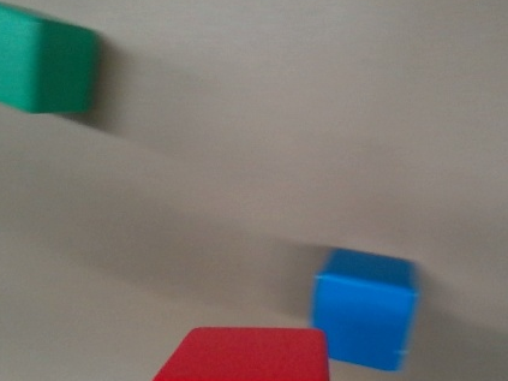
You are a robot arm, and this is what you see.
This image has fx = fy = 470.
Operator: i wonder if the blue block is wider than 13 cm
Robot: no
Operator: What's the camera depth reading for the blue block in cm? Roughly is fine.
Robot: 24 cm
